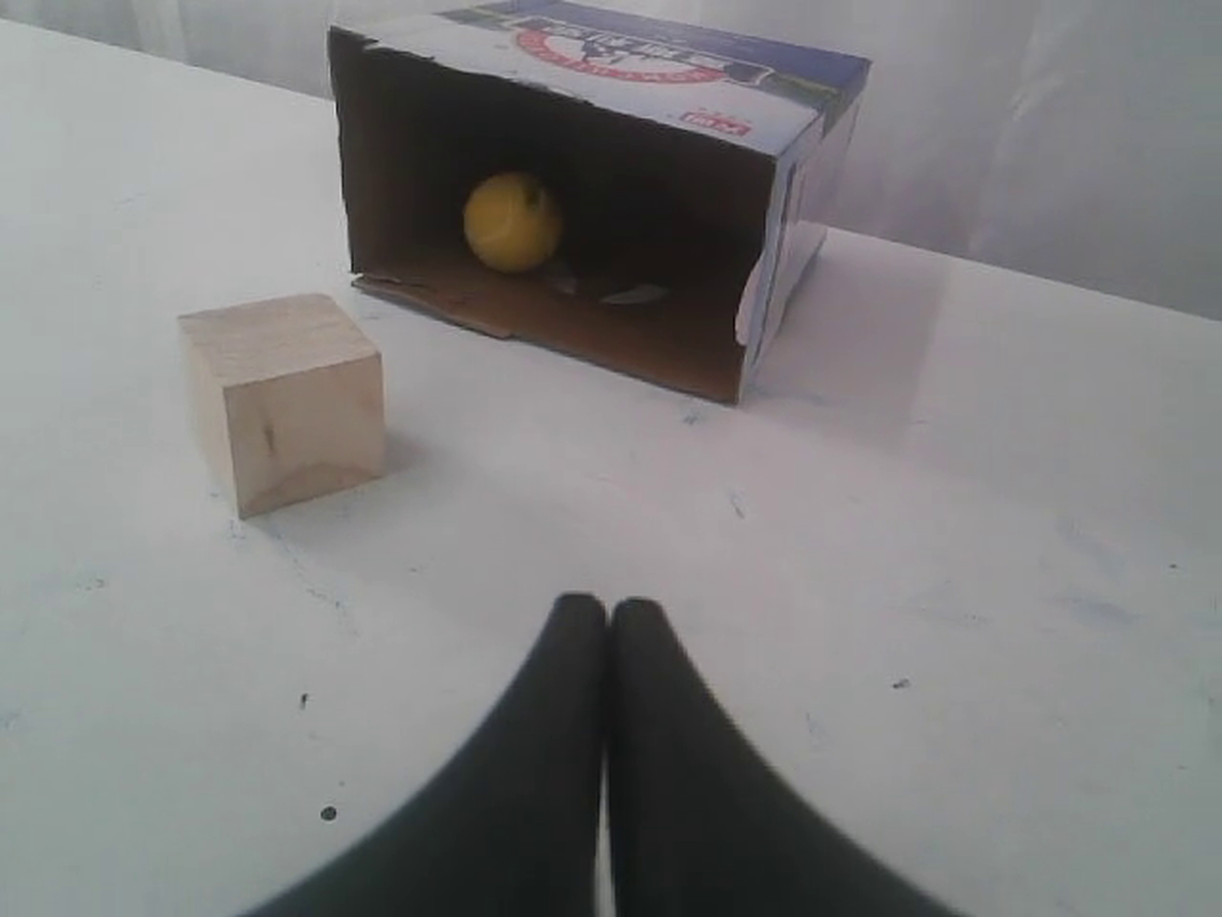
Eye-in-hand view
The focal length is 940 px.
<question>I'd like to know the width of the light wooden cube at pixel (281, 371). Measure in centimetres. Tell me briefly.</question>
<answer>The light wooden cube at pixel (281, 371): about 8.0 centimeters.</answer>
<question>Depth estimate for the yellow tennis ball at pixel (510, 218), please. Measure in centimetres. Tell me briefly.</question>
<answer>Maybe 53.4 centimeters.</answer>
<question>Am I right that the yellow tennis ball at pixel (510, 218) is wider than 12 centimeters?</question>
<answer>No.</answer>
